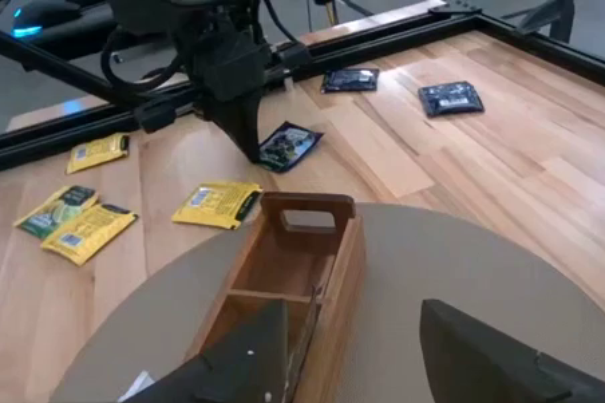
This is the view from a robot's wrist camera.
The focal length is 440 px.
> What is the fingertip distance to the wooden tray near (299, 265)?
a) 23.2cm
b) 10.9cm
a
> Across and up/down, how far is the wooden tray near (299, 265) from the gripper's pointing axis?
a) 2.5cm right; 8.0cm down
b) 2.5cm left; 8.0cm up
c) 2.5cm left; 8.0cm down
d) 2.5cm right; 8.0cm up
c
